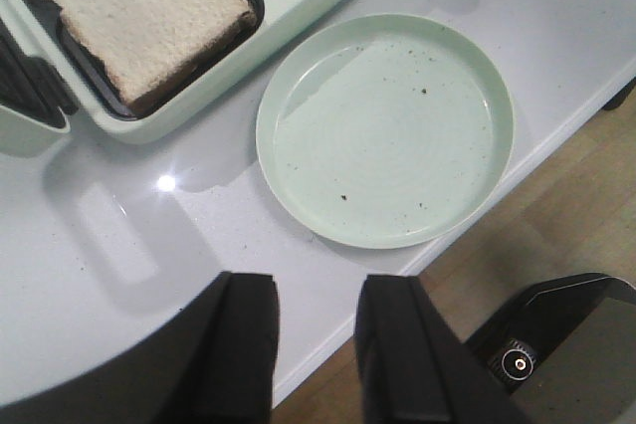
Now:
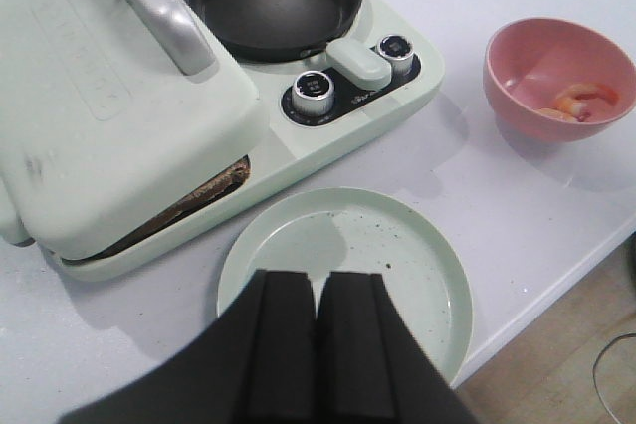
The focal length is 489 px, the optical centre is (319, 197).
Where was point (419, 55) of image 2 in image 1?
out of view
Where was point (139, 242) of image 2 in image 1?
[171, 98]
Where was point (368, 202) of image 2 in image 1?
[397, 28]
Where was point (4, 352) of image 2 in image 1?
[82, 217]
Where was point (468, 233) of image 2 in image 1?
[510, 44]
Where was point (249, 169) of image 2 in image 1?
[259, 11]
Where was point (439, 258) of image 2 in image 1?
[478, 74]
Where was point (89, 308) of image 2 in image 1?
[145, 170]
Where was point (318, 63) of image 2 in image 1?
out of view
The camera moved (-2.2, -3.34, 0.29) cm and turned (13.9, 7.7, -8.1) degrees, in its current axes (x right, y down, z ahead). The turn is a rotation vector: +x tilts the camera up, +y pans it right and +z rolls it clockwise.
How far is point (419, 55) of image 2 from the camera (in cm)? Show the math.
In image 1: out of view, so can't triangulate
Estimated depth ≈ 43.8 cm
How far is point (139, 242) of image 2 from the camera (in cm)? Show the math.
In image 1: (171, 98)
Lens distortion: small
Without the rotation = (171, 98) rotated by (-13.9, -7.7, 8.1) degrees = (108, 191)
Shift in y = 191 - 242 = -51 px
Pixels from centre = 191 - 197 = -6 px
Depth = (focal length × move down - pixels from centre × move ahead) / shift = (489 × (-3.34) - (-6) × 0.29) / (-51) = (-1633.26 - (-1.74)) / (-51) = -1631.52 / (-51) = 32.0 cm
